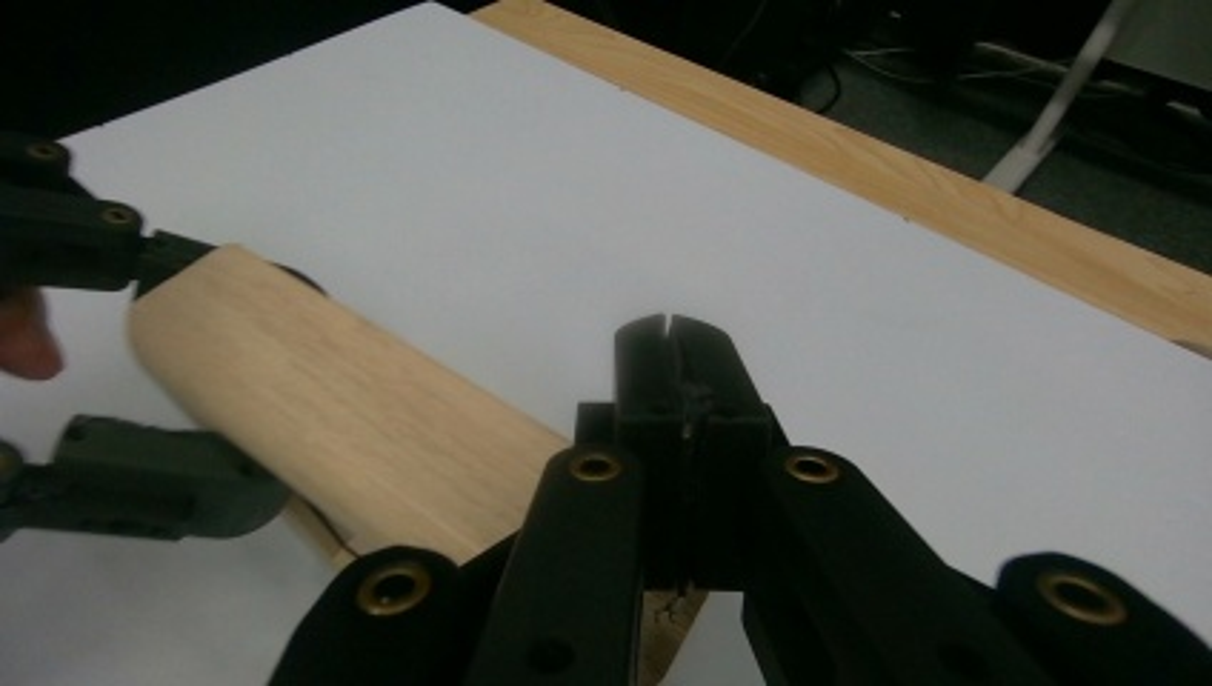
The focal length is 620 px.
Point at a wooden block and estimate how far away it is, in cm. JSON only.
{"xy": [390, 441], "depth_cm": 9.2}
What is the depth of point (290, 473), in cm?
10.7
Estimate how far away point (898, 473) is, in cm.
23.7
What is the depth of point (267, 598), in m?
0.202
